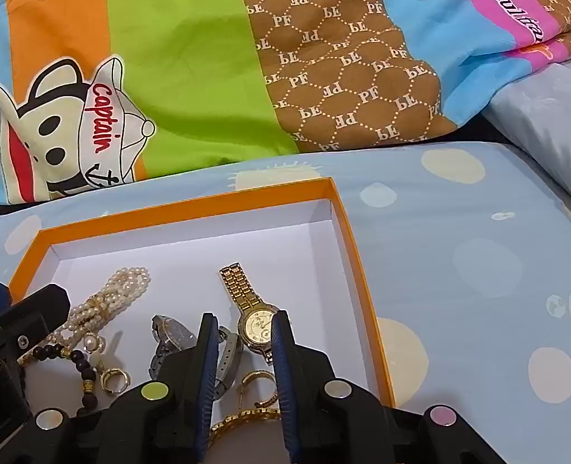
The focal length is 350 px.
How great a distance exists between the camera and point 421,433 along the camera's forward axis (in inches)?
2.59

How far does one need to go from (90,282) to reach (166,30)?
252 mm

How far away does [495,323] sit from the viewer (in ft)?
0.477

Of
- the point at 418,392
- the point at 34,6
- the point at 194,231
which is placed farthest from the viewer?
the point at 34,6

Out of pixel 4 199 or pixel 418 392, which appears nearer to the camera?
pixel 418 392

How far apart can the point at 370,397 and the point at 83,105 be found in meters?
0.376

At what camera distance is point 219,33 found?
29.2 cm

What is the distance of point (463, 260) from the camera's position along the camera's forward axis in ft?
0.581

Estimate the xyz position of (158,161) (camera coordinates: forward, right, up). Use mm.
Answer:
(316, -122, 69)

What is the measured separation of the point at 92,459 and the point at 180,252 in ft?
0.521

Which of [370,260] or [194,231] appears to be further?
[194,231]

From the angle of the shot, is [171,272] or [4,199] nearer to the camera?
[171,272]

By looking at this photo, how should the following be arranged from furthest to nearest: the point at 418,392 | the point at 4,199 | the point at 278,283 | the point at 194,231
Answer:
the point at 4,199, the point at 194,231, the point at 278,283, the point at 418,392

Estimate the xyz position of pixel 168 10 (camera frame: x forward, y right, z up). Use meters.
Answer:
(0.285, -0.111, 0.227)

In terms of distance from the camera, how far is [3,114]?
301mm

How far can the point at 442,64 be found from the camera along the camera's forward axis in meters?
0.255

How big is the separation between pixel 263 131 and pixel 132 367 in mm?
220

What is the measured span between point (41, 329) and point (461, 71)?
34.8 cm

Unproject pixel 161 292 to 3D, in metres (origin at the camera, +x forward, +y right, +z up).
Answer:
(0.188, -0.071, -0.035)

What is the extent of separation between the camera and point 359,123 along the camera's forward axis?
273mm

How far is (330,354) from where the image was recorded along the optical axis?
15.0cm

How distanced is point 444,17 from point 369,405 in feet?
1.240

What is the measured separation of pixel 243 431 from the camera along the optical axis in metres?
0.127
